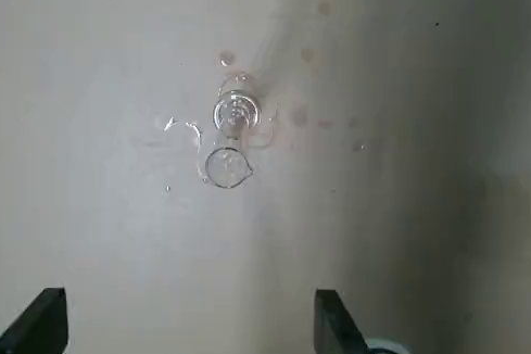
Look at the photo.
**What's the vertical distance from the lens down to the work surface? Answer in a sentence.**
The camera is at 52.3 cm.

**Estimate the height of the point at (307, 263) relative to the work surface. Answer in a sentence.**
Its height is 0.0 cm.

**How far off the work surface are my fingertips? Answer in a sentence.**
The tips are 38.6 cm up.

